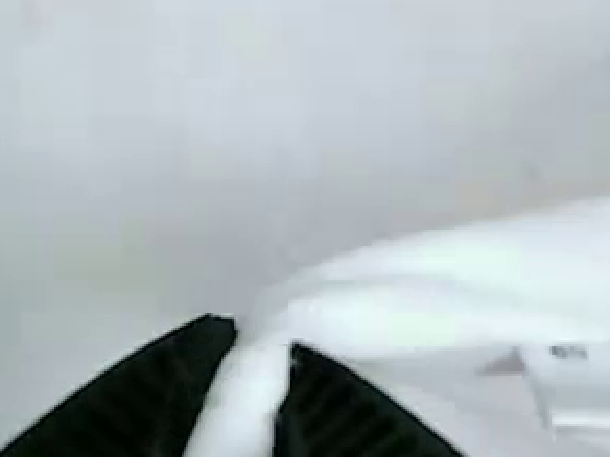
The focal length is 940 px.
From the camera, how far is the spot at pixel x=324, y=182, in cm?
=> 34.4 cm
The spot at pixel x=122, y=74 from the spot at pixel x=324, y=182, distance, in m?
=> 0.100 m
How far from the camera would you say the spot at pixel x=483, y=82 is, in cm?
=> 33.1 cm
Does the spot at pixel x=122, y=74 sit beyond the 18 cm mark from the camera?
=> yes
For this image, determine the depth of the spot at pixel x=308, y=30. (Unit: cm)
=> 35.6 cm
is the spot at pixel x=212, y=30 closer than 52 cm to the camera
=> yes
